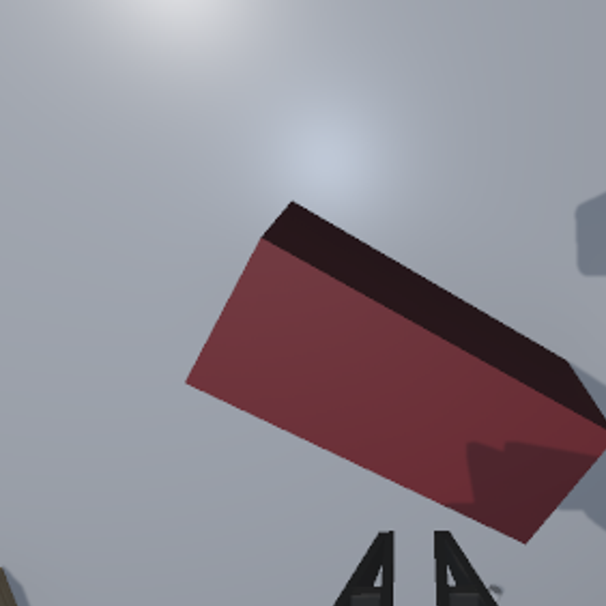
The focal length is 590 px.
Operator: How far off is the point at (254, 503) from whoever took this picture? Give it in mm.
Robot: 308 mm.
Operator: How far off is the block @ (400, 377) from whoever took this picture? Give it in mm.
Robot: 202 mm.
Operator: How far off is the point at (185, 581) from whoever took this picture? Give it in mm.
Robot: 331 mm.
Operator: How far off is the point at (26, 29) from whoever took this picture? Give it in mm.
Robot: 247 mm.
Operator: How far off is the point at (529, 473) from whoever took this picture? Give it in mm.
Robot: 208 mm.
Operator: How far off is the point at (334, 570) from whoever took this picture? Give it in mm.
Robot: 317 mm.
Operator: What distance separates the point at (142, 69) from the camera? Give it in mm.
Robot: 246 mm.
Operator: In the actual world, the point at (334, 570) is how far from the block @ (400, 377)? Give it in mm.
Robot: 168 mm.
